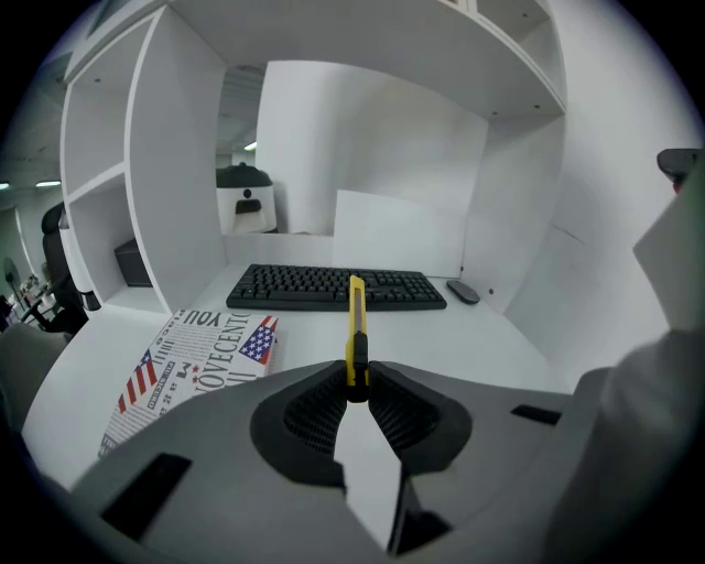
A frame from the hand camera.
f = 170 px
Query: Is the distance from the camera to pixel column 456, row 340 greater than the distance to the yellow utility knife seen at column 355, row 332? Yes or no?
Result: Yes.
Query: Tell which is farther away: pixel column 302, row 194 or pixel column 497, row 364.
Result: Pixel column 302, row 194.
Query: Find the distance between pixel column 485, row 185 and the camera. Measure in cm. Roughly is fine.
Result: 36 centimetres.
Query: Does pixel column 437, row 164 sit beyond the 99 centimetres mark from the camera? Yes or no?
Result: No.
